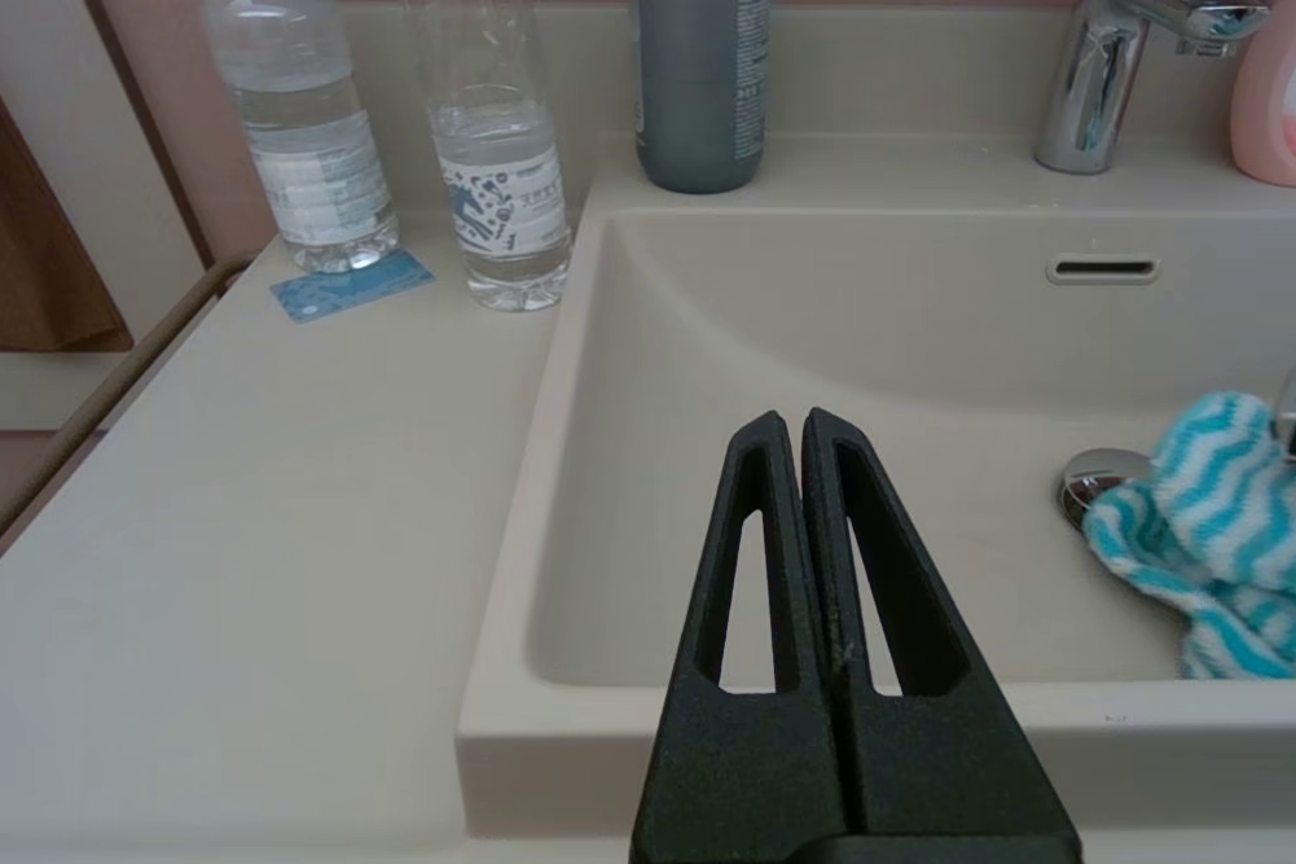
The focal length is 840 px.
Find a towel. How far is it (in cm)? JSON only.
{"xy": [1284, 548], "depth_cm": 33.7}
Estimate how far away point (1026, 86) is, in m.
0.518
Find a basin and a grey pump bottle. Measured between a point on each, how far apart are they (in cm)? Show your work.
Basin: at (962, 295), depth ~ 48.6 cm
Grey pump bottle: at (710, 147), depth ~ 45.8 cm
Gap in the image plane ~ 16.4 cm
Depth gap = 48.6 - 45.8 = 2.8 cm
Total distance = sqrt(gap in the image plane**2 + depth gap**2) = sqrt(16.4**2 + 2.8**2) = 16.6 cm
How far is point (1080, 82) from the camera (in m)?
0.473
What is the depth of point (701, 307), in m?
0.485
